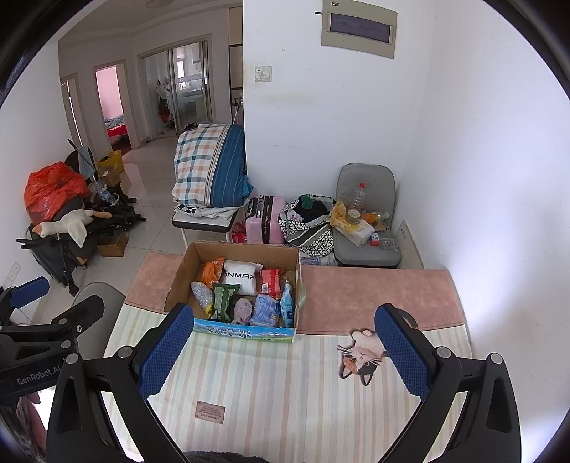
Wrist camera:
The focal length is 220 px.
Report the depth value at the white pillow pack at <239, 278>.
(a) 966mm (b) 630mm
b
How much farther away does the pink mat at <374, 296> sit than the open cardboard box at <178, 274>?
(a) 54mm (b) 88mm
b
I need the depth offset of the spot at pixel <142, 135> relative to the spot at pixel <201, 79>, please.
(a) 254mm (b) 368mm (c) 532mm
c
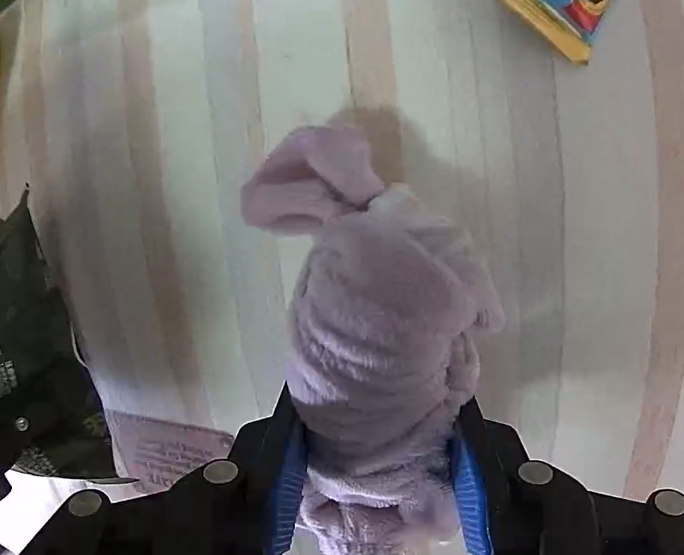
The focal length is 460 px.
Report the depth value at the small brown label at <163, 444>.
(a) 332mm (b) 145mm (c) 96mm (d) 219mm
d
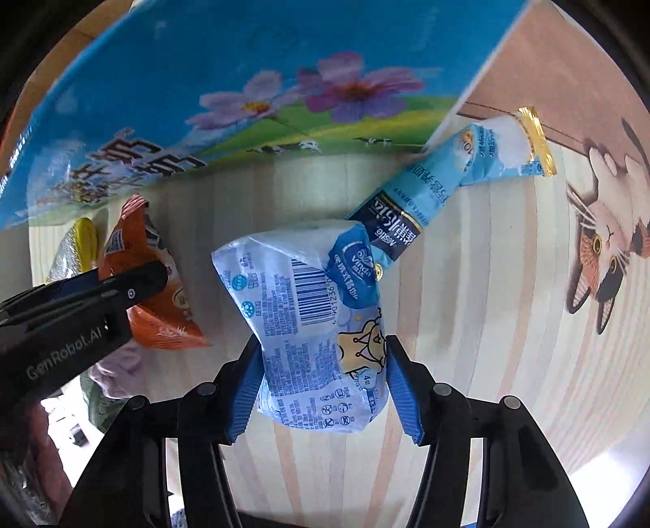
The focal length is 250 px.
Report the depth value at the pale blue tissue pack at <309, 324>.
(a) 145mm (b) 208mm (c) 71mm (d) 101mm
d
